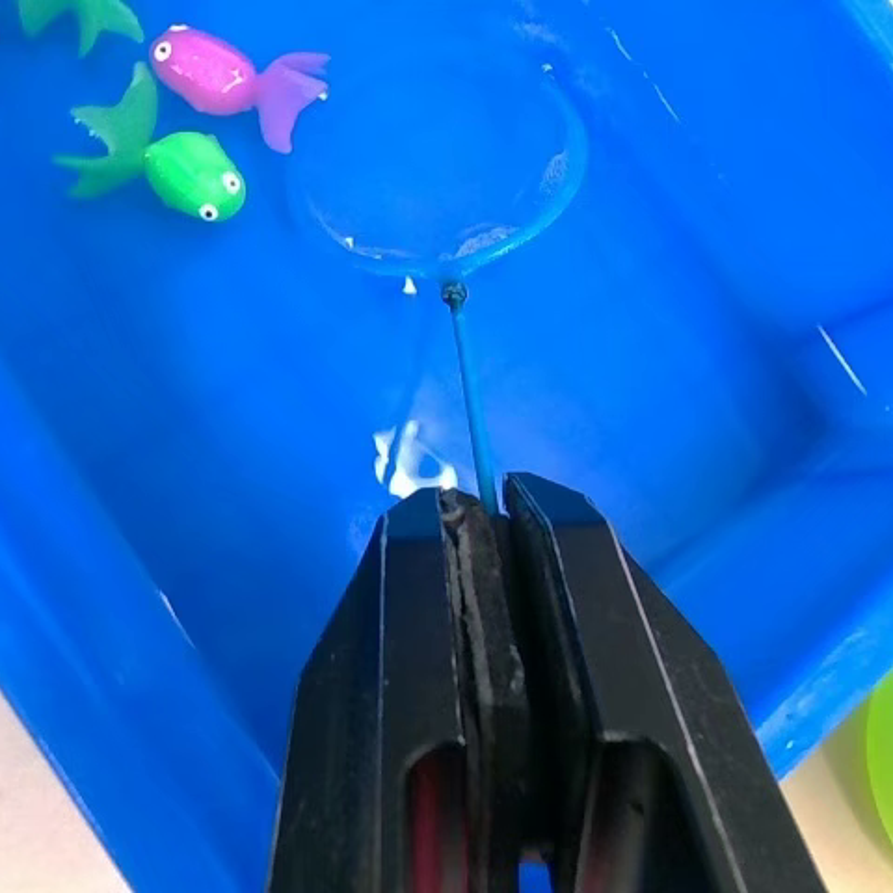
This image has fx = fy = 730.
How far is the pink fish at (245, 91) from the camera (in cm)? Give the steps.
Physical span ≈ 3.4 cm
Edge pixels: (156, 73), (307, 105)
Span in the image = √((307 − 156)² + (105 − 73)²) = 154 px
Depth = focal length × physical span ÷ span in the image = 730 × 3.4 ÷ 154 = 16.1 cm
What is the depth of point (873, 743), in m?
0.17
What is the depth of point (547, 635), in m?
0.07
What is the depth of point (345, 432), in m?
0.16
